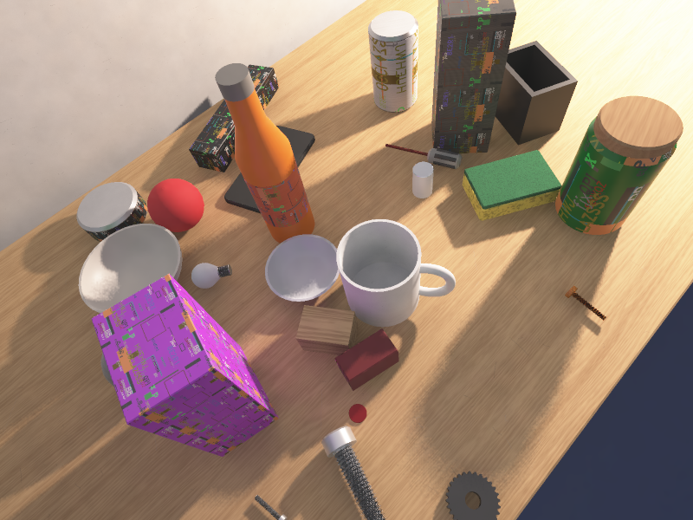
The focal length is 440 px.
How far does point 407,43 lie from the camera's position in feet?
1.868

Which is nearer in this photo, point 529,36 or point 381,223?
point 381,223

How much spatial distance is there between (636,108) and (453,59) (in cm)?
18.8

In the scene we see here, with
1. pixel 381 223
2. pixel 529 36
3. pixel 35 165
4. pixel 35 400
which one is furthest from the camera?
pixel 529 36

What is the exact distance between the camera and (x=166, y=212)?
54.4cm

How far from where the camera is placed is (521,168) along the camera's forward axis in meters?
0.542

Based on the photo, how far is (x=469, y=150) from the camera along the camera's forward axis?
600 millimetres

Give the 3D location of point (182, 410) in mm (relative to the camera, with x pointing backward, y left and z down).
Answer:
(-323, 121, 111)

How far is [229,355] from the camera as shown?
15.56 inches

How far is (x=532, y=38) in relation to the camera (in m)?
0.712

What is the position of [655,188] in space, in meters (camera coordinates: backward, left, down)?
(-0.539, -0.380, -0.088)

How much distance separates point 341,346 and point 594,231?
320mm

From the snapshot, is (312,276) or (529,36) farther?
(529,36)

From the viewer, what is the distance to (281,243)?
54.2 cm

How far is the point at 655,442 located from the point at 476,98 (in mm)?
889

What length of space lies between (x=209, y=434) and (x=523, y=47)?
59.5cm

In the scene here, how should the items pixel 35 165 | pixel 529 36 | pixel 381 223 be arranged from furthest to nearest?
pixel 529 36 > pixel 35 165 > pixel 381 223

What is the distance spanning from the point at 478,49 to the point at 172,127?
504 mm

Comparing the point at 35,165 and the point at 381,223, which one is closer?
the point at 381,223

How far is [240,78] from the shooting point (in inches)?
14.87

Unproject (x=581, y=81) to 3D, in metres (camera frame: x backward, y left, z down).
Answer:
(-0.648, -0.348, -0.263)

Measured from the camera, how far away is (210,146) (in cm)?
62.2

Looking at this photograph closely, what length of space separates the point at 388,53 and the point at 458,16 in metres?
0.147
